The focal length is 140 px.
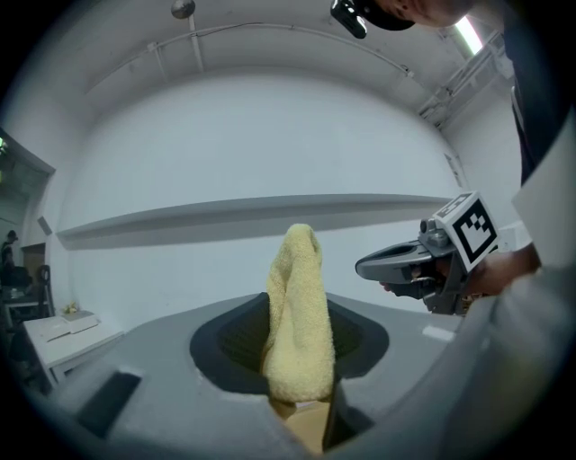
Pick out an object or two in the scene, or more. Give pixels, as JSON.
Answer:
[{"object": "cloth", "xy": [296, 314]}]

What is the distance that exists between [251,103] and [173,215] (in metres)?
0.877

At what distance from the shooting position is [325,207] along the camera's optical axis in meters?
0.805

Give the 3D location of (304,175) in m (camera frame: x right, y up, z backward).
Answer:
(0.086, 0.260, -0.645)

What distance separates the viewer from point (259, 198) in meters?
0.599

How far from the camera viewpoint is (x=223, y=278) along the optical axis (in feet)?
2.100

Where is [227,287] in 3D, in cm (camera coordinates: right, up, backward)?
(-30.9, -30.6, -63.4)

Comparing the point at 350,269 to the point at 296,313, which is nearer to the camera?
the point at 296,313

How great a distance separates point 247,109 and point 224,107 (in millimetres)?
167

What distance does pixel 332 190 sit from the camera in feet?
2.134

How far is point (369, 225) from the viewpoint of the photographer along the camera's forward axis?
0.832 metres

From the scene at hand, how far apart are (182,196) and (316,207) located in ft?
2.358

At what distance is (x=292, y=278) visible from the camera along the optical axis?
94 mm

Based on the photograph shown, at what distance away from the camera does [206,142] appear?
620mm

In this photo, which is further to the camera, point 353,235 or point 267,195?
point 353,235

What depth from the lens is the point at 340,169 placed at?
68.6cm

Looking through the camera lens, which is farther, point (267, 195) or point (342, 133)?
point (342, 133)

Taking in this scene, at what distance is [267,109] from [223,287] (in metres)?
1.114
